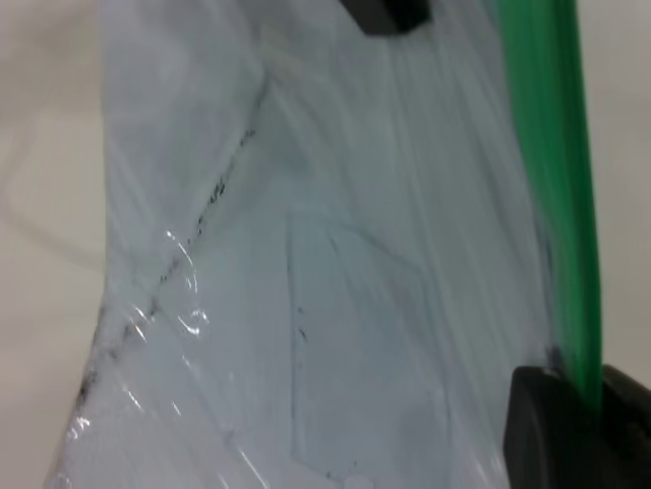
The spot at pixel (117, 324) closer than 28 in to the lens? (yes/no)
yes
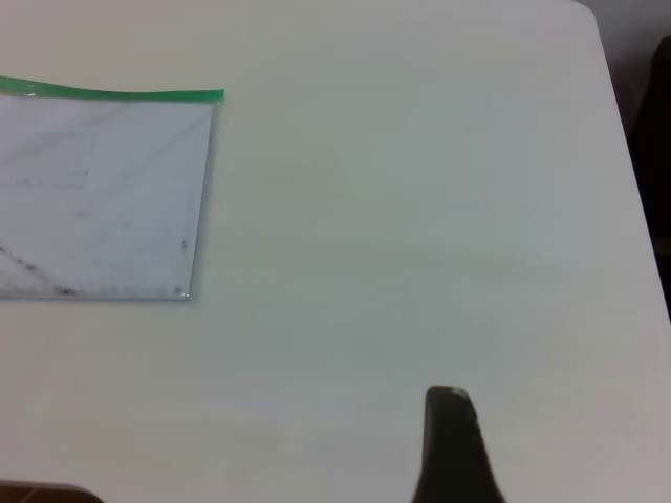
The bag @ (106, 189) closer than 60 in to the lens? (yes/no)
yes
